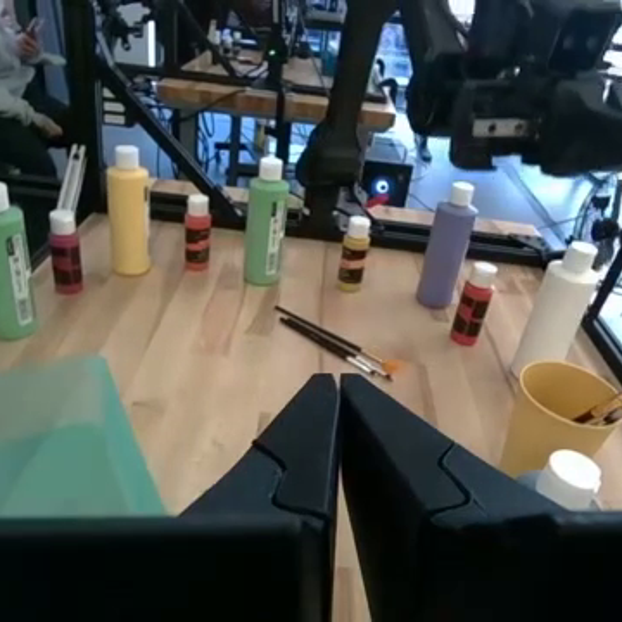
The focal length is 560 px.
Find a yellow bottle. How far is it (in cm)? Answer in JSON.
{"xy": [128, 178], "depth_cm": 66.5}
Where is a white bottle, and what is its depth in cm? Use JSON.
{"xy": [565, 292], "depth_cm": 56.2}
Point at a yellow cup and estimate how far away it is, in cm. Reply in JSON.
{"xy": [565, 389], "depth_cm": 47.6}
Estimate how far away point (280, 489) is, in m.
0.06
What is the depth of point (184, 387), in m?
0.56
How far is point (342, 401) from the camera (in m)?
0.09
